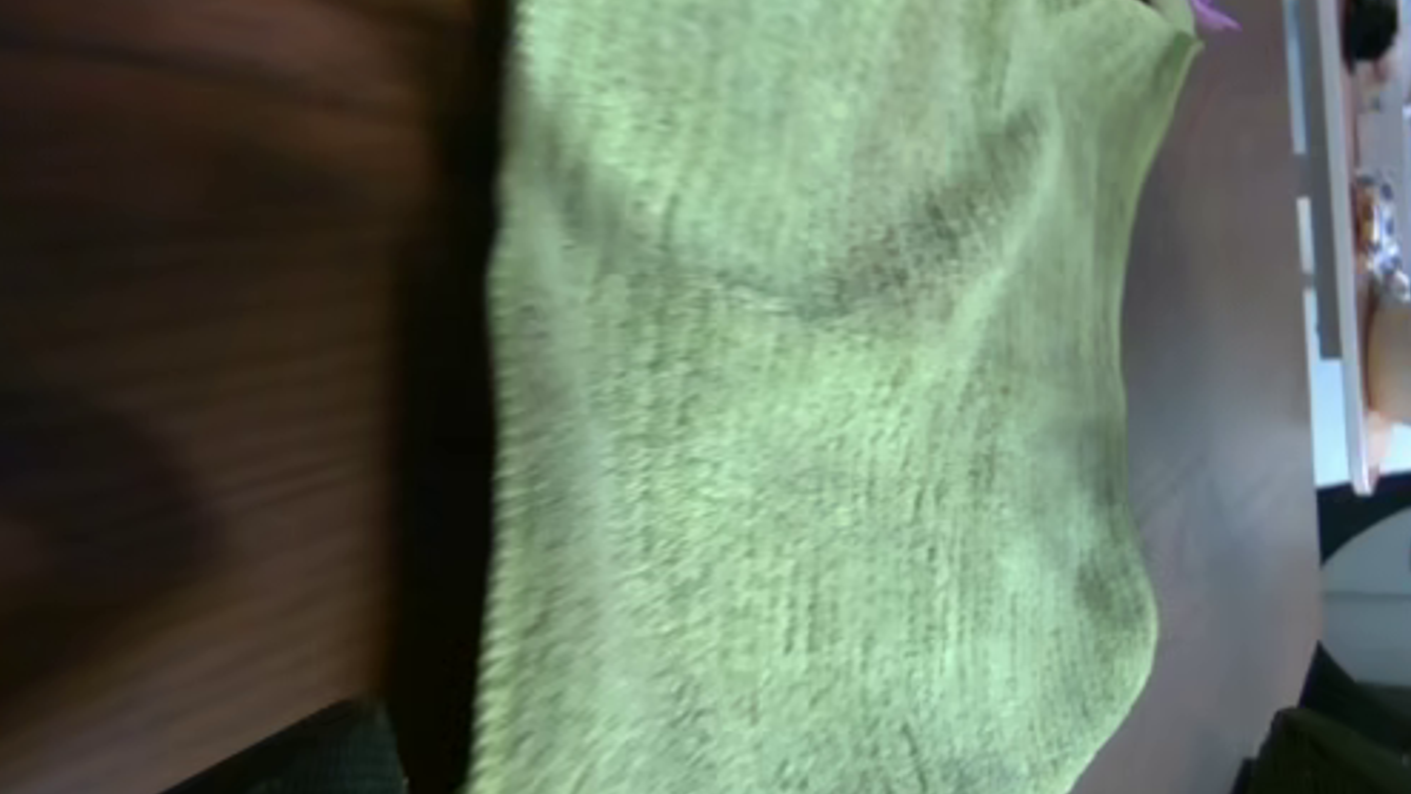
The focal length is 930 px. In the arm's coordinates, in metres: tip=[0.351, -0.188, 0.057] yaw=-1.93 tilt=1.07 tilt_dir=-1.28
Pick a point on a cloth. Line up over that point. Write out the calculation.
Cloth: pixel (824, 618)
Where the gripper would land: (460, 690)
Offset right in the picture ≈ 0.104 m
Offset up in the picture ≈ 0.001 m
Picture right, in the arm's axes = (cos(yaw), sin(yaw)) = (cos(-1.93), sin(-1.93)) = (-0.352, -0.936)
Picture up, in the arm's axes = (-sin(yaw), cos(yaw)) = (0.936, -0.352)
Move = offset right × picture right + offset up × picture up = 0.104 × (-0.352, -0.936) + 0.001 × (0.936, -0.352) = (-0.036, -0.098) m
Target = tip + move = (0.351, -0.188) + (-0.036, -0.098) = (0.315, -0.286) m
Length of the move = √((-0.036)² + (-0.098)²) = 0.104 m
Lined up before the move (within 0.02 m)? 0.104 ≥ 0.02, so no
